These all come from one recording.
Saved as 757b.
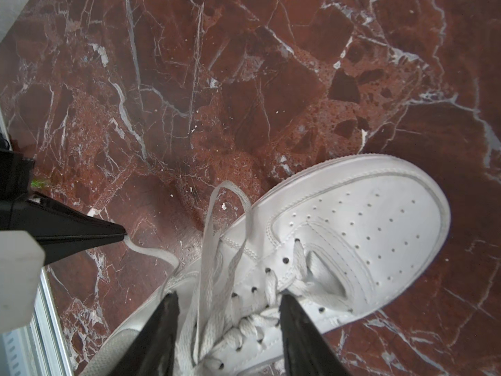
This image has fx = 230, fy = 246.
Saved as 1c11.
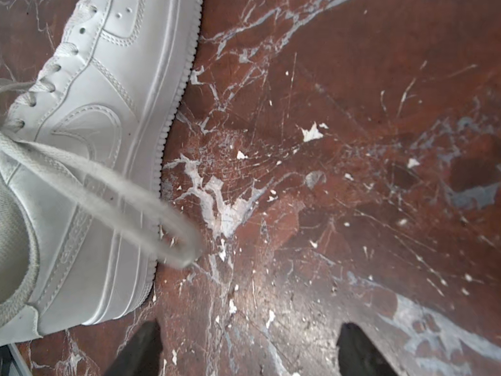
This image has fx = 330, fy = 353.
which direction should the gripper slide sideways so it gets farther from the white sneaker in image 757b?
left
